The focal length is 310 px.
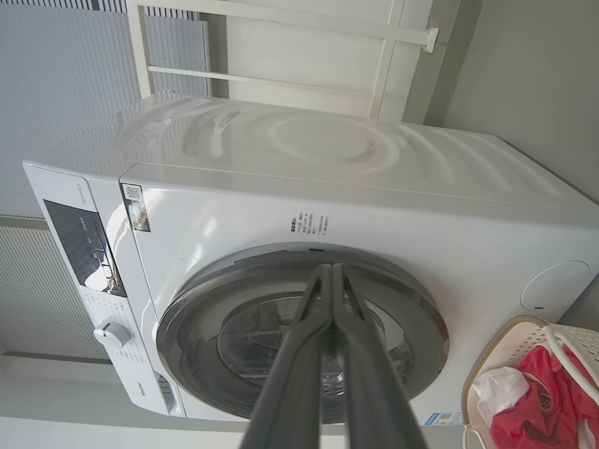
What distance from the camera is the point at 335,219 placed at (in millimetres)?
393

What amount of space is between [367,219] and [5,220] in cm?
175.3

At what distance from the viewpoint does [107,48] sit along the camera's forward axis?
1.120 metres

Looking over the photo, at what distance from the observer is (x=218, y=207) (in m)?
0.390

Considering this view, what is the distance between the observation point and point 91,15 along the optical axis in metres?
1.072

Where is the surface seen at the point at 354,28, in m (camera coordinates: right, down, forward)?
(0.189, -0.671, 1.083)

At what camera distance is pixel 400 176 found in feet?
1.587

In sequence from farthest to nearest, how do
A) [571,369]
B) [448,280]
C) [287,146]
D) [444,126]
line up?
1. [444,126]
2. [287,146]
3. [448,280]
4. [571,369]

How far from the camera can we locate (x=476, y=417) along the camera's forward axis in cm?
52.7

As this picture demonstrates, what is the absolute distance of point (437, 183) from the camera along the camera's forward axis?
476 mm

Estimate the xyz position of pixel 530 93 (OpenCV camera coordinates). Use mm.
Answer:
(506, -290, 651)

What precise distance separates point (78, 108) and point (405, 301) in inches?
54.29

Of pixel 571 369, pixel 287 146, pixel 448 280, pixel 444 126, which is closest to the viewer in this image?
pixel 571 369

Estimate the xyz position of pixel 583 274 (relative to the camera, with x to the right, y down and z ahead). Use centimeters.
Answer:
(44.0, 7.6, 43.1)

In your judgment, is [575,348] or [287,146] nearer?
[575,348]

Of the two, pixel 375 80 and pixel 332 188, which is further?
pixel 375 80

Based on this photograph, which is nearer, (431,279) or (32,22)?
(431,279)

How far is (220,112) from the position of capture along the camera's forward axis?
0.676 m

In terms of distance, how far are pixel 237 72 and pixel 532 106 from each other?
96.3 centimetres

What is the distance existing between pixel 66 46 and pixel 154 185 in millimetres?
1108

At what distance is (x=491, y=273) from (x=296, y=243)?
0.293m

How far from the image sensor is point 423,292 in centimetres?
42.2

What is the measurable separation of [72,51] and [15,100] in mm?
306
